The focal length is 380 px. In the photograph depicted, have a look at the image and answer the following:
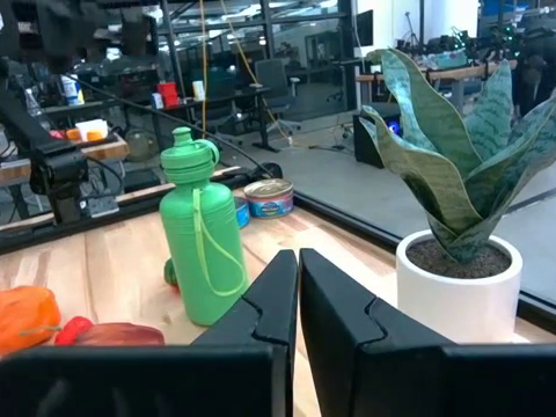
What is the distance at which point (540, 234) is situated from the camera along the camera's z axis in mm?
2176

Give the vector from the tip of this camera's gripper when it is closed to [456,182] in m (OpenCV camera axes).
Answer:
(0.107, -0.035, 0.135)

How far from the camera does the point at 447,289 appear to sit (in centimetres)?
28.6

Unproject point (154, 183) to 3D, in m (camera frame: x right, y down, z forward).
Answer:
(-0.787, -0.159, 2.387)

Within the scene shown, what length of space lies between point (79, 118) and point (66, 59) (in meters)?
2.827

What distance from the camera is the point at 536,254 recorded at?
1990 mm

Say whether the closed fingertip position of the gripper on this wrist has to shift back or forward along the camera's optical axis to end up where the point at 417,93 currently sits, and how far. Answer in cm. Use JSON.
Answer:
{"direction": "forward", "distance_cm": 14.7}

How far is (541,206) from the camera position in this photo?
8.225ft

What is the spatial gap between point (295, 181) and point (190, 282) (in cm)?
336.4

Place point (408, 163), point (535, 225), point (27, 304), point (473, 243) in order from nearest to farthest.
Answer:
point (408, 163), point (473, 243), point (27, 304), point (535, 225)

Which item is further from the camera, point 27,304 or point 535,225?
point 535,225

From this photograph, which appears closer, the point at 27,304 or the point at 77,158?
the point at 27,304

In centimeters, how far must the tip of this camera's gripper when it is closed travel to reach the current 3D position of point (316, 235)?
44.9

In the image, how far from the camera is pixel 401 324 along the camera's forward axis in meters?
0.064

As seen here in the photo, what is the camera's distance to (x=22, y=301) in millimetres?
370

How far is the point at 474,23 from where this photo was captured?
4050mm

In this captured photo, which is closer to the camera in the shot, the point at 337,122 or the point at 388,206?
the point at 388,206

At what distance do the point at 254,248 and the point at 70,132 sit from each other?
1.760 m

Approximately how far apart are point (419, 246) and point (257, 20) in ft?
16.632

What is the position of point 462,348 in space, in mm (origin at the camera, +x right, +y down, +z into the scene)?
(18, 13, 36)

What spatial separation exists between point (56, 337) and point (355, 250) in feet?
1.163

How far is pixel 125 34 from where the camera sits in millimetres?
475

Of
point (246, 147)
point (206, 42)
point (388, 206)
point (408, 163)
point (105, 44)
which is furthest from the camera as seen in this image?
point (246, 147)

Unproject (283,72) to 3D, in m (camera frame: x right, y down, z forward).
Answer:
(0.067, -1.831, 5.073)

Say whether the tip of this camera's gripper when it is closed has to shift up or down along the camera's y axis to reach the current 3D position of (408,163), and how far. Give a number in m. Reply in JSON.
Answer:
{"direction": "up", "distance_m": 0.046}

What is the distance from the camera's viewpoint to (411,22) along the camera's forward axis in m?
4.368

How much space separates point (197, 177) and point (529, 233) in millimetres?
2418
